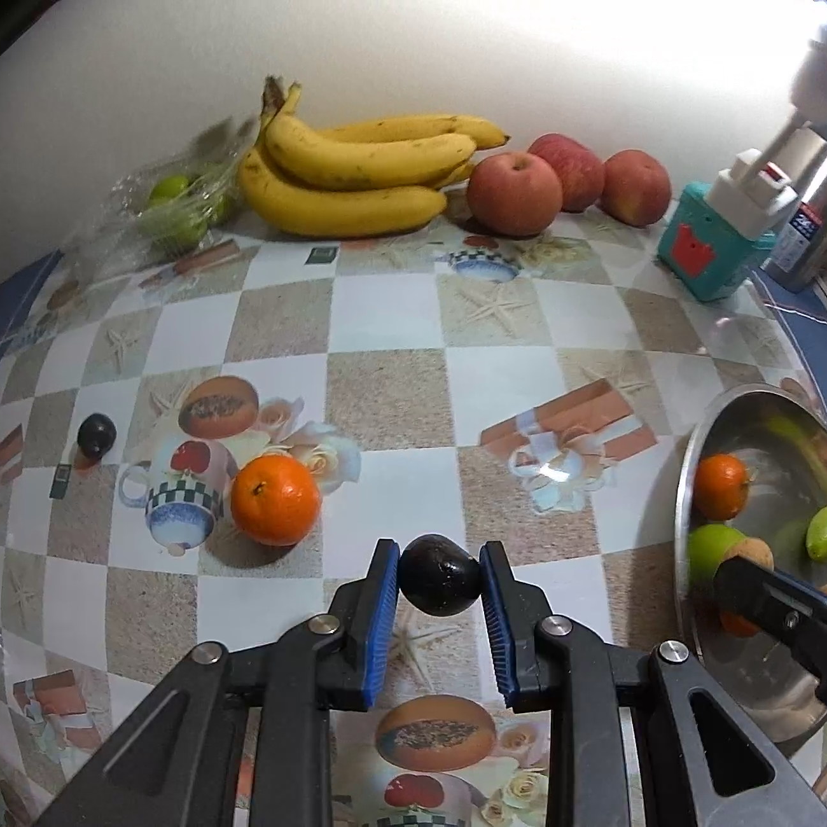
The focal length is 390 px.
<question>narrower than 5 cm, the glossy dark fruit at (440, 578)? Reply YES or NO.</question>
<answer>YES</answer>
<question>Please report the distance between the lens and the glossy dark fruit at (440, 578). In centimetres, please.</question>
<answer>It's roughly 10.6 cm from the lens.</answer>
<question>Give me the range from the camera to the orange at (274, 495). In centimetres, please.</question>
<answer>14.6 cm from the camera.</answer>
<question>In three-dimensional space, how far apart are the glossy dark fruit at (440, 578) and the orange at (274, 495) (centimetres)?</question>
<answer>It's about 7.9 cm.</answer>
